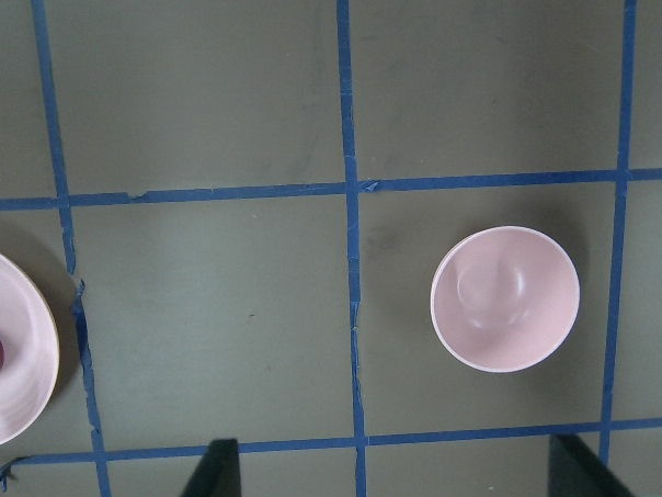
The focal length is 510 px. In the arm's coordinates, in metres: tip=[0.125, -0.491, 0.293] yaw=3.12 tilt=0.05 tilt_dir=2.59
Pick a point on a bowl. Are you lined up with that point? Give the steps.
Bowl: pixel (505, 287)
Spot straight below the gripper: (356, 288)
Gap right in the picture ≈ 0.132 m
Gap up in the picture ≈ -0.002 m
Picture right, in the arm's axes = (cos(yaw), sin(yaw)) = (cos(3.12), sin(3.12)) = (-1.000, 0.022)
Picture up, in the arm's axes = (-sin(yaw), cos(yaw)) = (-0.022, -1.000)
Move = gap right · picture right + gap up · picture up = 0.132 · (-1.000, 0.022) + (-0.002) · (-0.022, -1.000) = (-0.132, 0.005) m
Target = tip + move = (0.125, -0.491) + (-0.132, 0.005) = (-0.007, -0.486) m
Distance to move = √((-0.132)² + 0.005²) = 0.132 m
Lined up (within 0.02 m)? 0.132 ≥ 0.02, so no
